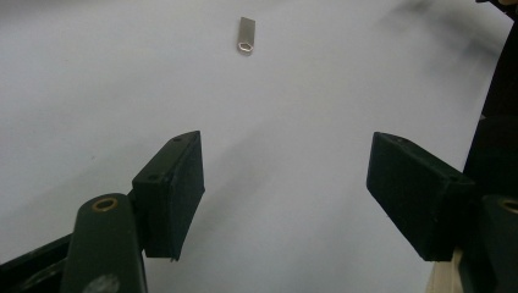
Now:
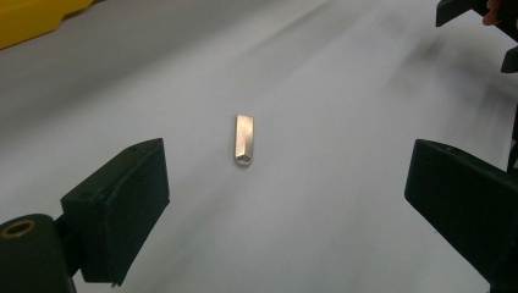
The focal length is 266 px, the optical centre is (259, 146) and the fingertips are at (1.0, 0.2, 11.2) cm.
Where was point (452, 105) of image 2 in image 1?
[436, 49]
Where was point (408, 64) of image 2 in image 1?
[398, 12]
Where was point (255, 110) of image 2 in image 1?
[257, 18]
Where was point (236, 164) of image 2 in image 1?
[239, 51]
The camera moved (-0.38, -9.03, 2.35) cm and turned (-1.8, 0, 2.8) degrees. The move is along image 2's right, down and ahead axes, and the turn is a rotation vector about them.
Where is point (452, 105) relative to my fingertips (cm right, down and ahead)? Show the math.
Same point in image 1: (436, 49)
Lens distortion: small
With the camera's turn undone = (436, 49) rotated by (1.8, 0, -2.8) degrees = (433, 31)
Shift in y = 31 - 105 = -74 px
Pixels from centre = 31 - 146 = -115 px
Depth = (focal length * move down - pixels from centre * move ahead) / shift = (266 * (-9.03) - (-115) * 2.35) / (-74) = (-2401.98 - (-270.25)) / (-74) = -2131.73 / (-74) = 28.8 cm
Right of the camera ~ 21.2 cm
Down from the camera ~ -4.5 cm
From the fingertips = (right, down, depth) - fingertips = (21.2, -4.5, 28.8) - (1.0, 0.2, 11.2) = (20.2, -4.7, 17.6) cm
Between the fingers? no
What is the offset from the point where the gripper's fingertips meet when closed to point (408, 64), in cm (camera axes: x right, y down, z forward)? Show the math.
Same point in image 1: (398, 12)
Lens distortion: small
With the camera's turn undone = (398, 12) rotated by (1.8, 0, -2.8) degrees = (393, -5)
Shift in y = -5 - 64 = -69 px
Pixels from centre = -5 - 146 = -151 px
Depth = (focal length * move down - pixels from centre * move ahead) / shift = (266 * (-9.03) - (-151) * 2.35) / (-69) = (-2401.98 - (-354.85)) / (-69) = -2047.13 / (-69) = 29.7 cm
Right of the camera ~ 16.9 cm
Down from the camera ~ -9.3 cm
From the fingertips = (right, down, depth) - fingertips = (16.9, -9.3, 29.7) - (1.0, 0.2, 11.2) = (15.9, -9.5, 18.5) cm
Between the fingers? no
